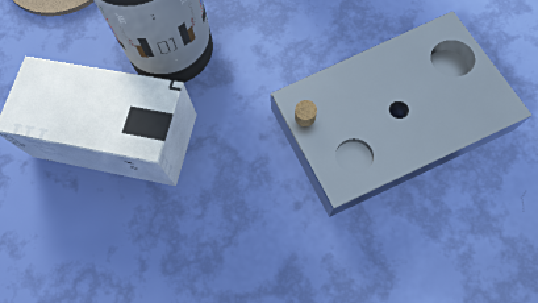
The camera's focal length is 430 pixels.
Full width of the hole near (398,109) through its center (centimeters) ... 1
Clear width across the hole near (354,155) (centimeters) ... 2
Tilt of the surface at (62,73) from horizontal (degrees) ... 0
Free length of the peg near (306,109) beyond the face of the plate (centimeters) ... 1
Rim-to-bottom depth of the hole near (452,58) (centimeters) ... 1
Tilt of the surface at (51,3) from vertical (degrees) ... 90
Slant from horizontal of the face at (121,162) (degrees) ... 90
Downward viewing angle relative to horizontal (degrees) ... 68
